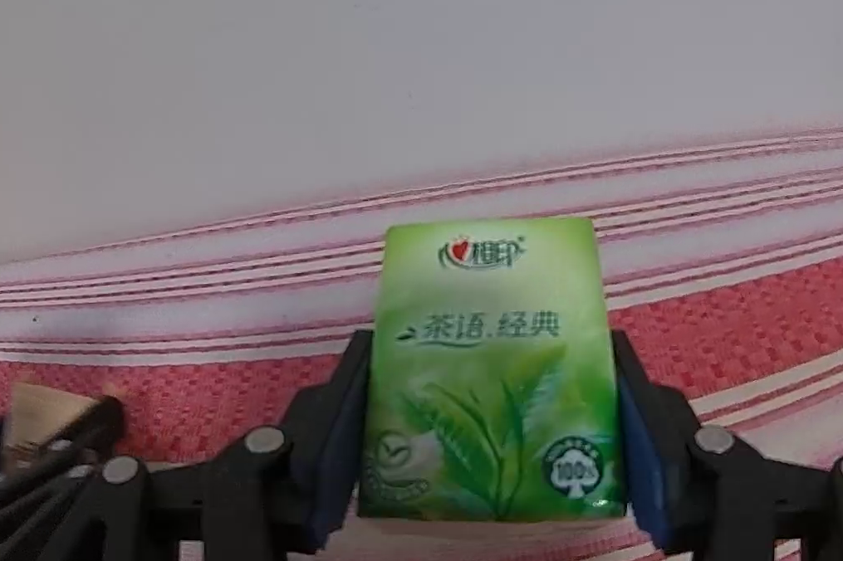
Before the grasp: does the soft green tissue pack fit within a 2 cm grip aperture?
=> nope
